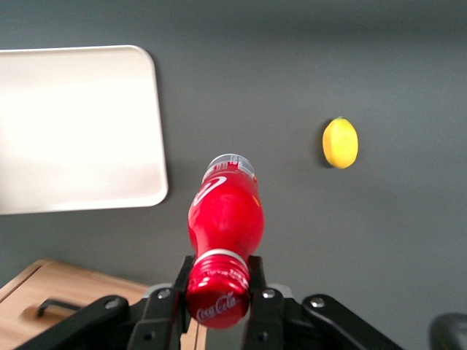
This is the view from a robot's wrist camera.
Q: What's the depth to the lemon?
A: The camera is separated from the lemon by 45.2 cm.
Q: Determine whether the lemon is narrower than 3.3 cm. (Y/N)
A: N
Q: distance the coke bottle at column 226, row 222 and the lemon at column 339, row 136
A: The lemon at column 339, row 136 lies at a distance from the coke bottle at column 226, row 222 of about 35.8 cm.
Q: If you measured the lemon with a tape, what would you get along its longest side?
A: In real life, the lemon is about 8.6 cm long.
